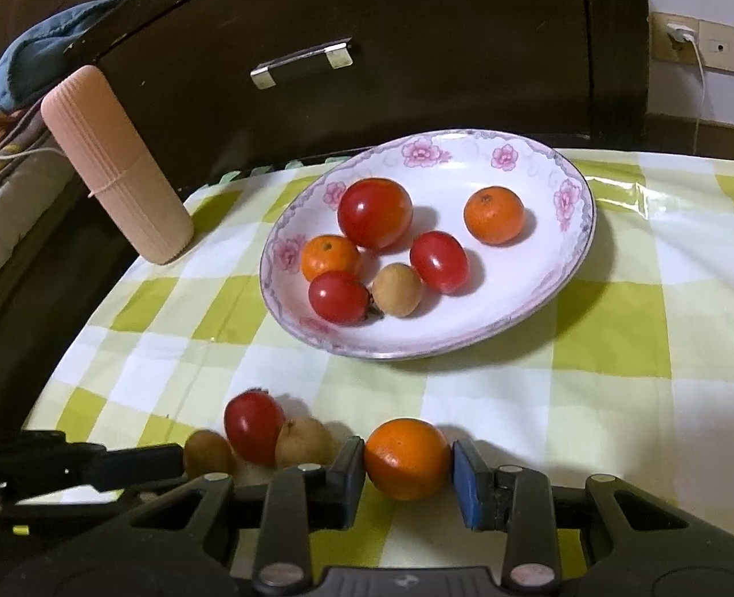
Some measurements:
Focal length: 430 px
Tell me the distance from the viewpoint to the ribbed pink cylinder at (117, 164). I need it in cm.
It's about 28 cm away.

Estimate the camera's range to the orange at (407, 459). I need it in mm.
Roughly 125 mm.

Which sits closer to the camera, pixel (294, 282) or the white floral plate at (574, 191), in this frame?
It looks like the white floral plate at (574, 191) is nearer.

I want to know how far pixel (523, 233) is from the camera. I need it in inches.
Pixel (523, 233) sits about 9 in away.

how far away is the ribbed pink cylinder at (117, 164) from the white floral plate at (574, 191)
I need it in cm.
It's about 32 cm.

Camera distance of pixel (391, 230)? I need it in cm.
Its depth is about 24 cm.

